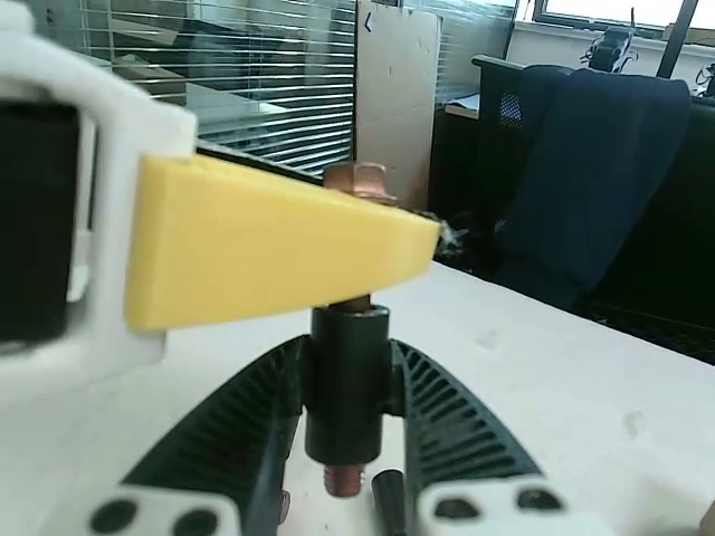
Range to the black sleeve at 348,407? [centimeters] 12.3 cm
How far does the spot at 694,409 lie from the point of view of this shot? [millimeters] 365 mm
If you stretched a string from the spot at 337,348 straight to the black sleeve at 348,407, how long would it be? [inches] 0.6 in
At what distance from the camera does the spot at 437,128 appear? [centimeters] 163.5 cm
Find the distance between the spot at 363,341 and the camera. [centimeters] 12.2 cm
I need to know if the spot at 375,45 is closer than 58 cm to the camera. no
